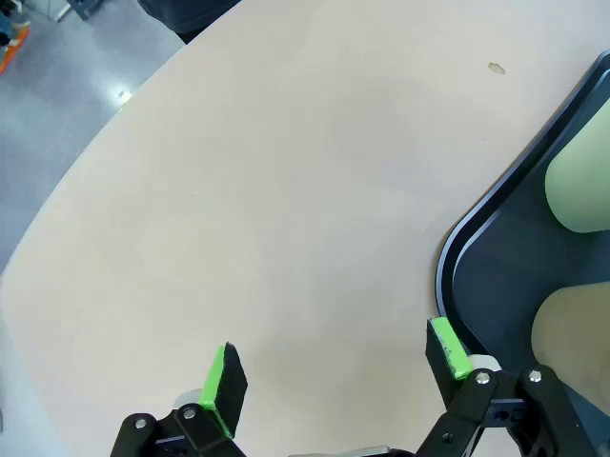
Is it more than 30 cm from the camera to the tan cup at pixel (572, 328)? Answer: No.
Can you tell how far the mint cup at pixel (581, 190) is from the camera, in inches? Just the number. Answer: 6.6
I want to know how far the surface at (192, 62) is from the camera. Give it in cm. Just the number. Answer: 29.8
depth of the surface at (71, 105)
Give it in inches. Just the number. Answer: 60.4
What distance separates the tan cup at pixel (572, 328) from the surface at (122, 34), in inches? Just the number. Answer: 86.0
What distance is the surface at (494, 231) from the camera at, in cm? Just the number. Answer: 22.8
